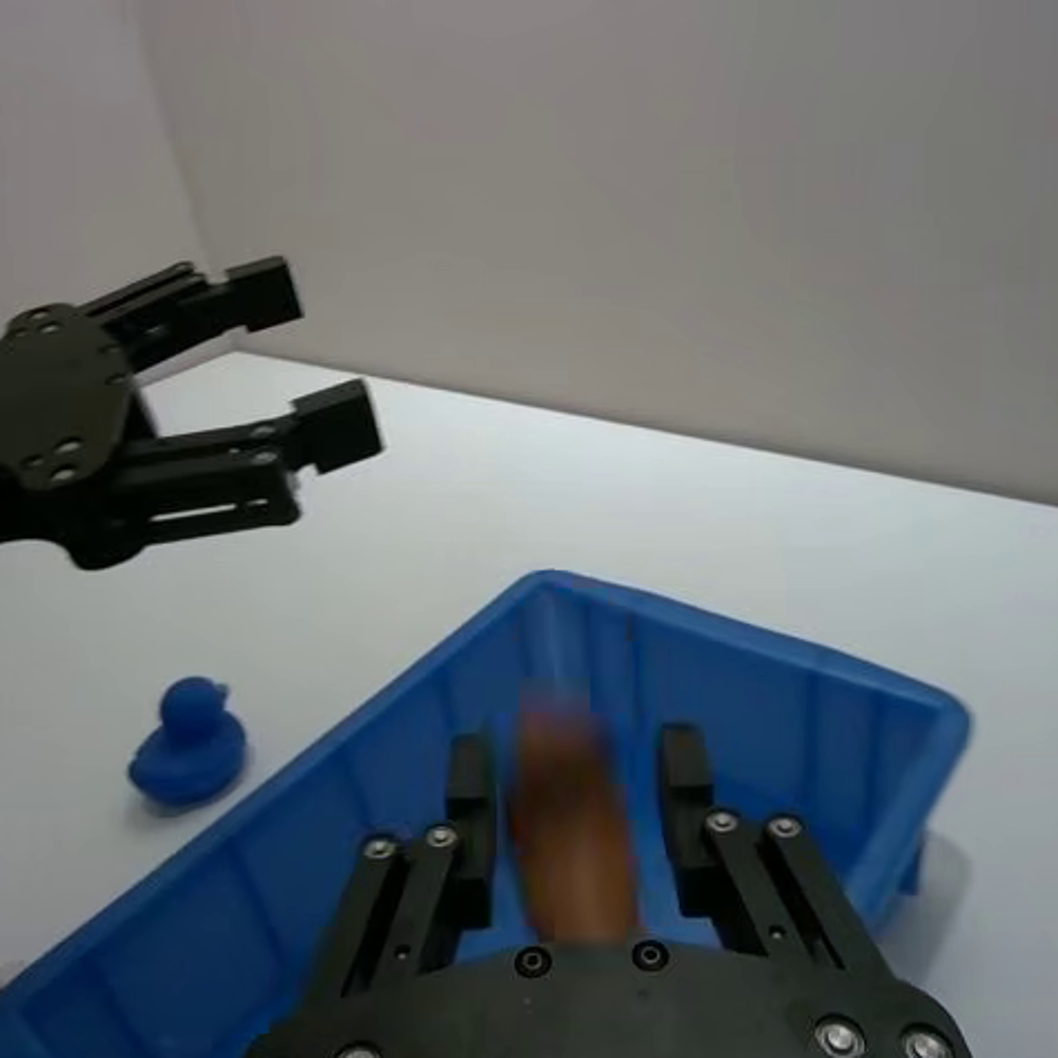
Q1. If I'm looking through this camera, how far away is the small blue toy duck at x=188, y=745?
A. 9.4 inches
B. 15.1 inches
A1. B.

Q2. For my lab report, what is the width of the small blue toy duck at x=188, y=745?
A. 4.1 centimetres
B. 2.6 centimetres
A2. A.

